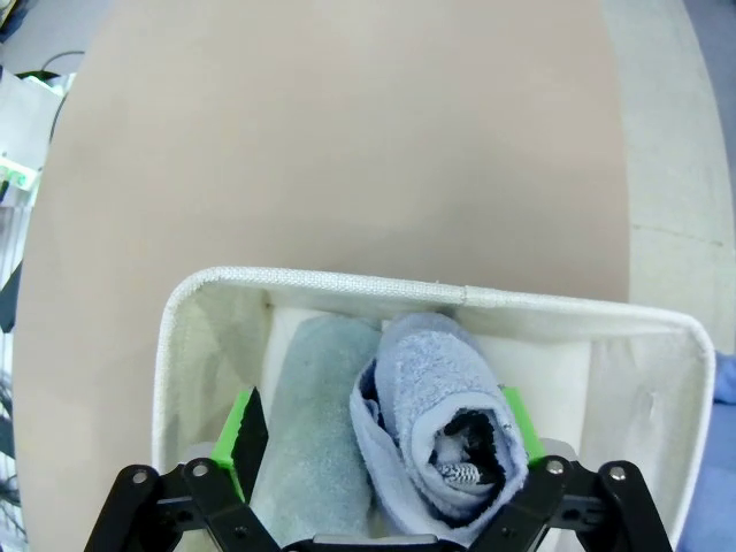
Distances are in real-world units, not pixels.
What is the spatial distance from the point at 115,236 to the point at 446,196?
0.983 feet

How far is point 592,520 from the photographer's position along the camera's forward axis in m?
0.082

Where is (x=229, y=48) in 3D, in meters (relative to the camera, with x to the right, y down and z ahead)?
(-0.139, -0.236, 0.352)

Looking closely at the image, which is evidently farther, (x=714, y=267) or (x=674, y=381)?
(x=714, y=267)

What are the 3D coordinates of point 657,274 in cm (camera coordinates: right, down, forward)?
(95.9, -3.9, 116.0)

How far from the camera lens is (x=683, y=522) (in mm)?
156

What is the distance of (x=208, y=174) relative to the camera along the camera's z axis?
13.30 inches

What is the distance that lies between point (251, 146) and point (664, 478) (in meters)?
0.393

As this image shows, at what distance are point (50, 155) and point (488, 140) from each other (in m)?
0.461

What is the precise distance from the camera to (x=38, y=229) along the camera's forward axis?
347 mm

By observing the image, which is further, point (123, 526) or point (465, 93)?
point (465, 93)

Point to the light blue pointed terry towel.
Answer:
(428, 428)

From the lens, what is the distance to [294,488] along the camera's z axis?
0.635ft

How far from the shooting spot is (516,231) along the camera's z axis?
315 millimetres

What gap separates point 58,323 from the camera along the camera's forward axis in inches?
13.15

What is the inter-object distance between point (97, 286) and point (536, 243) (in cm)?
39.1

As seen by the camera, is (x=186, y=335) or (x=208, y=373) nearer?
(x=186, y=335)

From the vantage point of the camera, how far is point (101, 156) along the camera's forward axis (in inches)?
13.77
